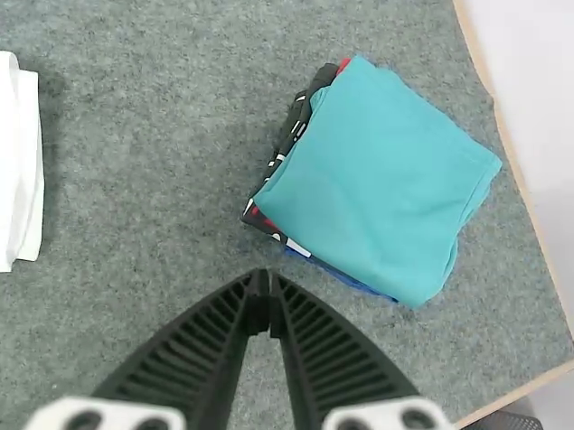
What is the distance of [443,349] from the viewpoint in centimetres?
37.7

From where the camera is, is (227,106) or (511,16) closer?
(227,106)

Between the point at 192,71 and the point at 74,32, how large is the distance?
92 mm

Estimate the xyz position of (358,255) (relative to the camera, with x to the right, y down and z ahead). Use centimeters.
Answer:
(5.0, 2.8, 28.5)

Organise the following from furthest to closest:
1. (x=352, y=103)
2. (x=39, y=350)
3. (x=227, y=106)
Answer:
1. (x=227, y=106)
2. (x=352, y=103)
3. (x=39, y=350)

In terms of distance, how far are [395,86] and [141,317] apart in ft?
0.88

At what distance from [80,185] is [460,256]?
0.35 meters

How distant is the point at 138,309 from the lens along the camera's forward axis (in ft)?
0.97

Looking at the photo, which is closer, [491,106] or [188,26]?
[188,26]

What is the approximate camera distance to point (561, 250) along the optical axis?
453 millimetres

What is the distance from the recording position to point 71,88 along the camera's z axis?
312mm

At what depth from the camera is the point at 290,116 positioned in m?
0.35

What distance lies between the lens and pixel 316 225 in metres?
0.28

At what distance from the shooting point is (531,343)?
0.41 metres

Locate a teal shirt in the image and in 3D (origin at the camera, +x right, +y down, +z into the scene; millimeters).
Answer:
[383, 178], at (73, -28, 304)

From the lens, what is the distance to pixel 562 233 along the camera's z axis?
45.1cm

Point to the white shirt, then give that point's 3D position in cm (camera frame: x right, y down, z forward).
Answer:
[19, 160], at (-17.8, -3.6, 27.6)

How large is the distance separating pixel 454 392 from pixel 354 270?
0.18 meters

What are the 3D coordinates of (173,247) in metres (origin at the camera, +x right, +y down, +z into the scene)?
(-0.086, 0.024, 0.312)
